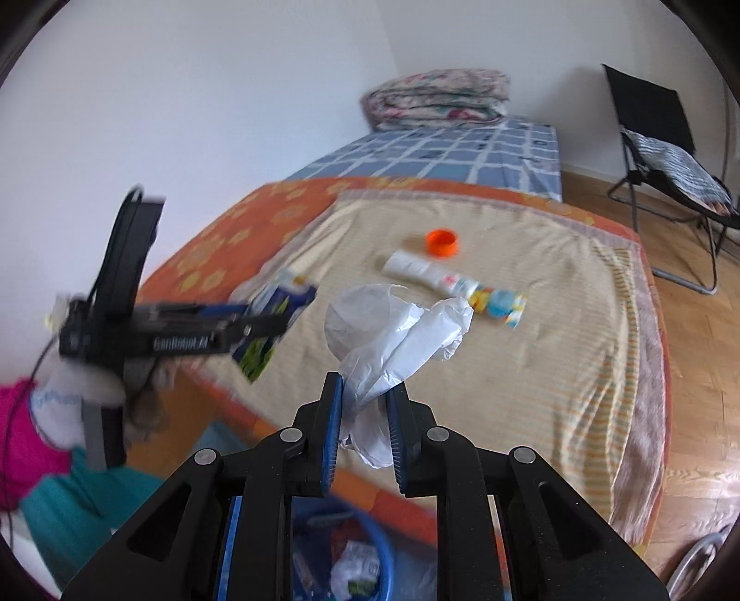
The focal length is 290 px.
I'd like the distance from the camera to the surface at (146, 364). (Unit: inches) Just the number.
6.3
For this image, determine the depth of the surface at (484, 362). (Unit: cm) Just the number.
27.7
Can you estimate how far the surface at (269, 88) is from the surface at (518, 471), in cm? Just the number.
126.8
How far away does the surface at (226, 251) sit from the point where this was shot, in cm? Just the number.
62.9
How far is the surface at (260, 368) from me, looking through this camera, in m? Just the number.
0.217
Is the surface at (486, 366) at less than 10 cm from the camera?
no
